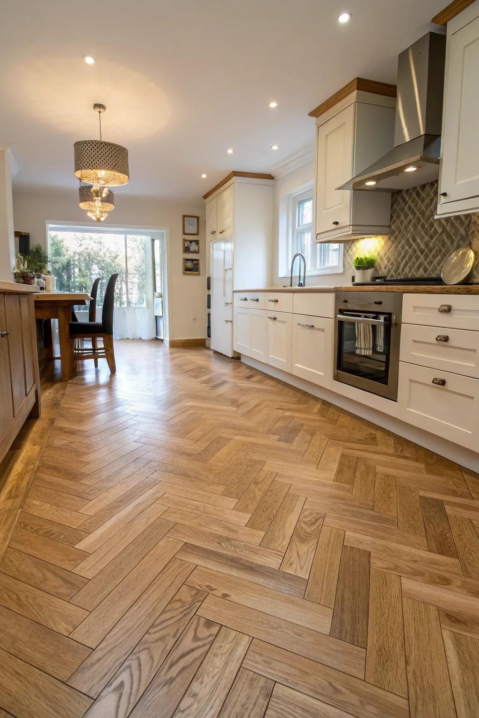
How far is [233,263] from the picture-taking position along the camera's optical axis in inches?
193

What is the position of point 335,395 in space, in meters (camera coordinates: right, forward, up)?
(0.73, 2.98, -0.27)

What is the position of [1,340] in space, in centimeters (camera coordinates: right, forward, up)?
(-102, 168, 8)

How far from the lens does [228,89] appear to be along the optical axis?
2.90 metres

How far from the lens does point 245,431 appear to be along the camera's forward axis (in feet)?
7.81

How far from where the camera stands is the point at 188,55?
2.48m

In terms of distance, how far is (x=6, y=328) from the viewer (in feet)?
5.92

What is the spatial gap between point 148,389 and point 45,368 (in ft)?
5.79

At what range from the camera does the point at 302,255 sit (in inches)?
160

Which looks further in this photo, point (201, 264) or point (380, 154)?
point (201, 264)

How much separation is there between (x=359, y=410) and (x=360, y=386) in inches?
9.1

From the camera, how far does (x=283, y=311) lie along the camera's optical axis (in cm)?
359

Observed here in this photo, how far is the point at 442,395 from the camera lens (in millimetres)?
1943

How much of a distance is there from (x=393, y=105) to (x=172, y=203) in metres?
4.10

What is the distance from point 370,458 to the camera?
201cm

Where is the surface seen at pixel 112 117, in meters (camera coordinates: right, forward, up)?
(-1.08, 3.34, 2.05)

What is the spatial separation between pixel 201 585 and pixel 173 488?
1.90ft

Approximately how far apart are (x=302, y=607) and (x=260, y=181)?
4.80 metres

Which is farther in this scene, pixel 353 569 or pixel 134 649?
pixel 353 569

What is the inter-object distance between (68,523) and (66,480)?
0.37 m

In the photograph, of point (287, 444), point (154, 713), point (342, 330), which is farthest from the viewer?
point (342, 330)

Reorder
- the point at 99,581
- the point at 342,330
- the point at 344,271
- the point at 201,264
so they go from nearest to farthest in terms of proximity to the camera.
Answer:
the point at 99,581
the point at 342,330
the point at 344,271
the point at 201,264

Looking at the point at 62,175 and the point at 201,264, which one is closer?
the point at 62,175
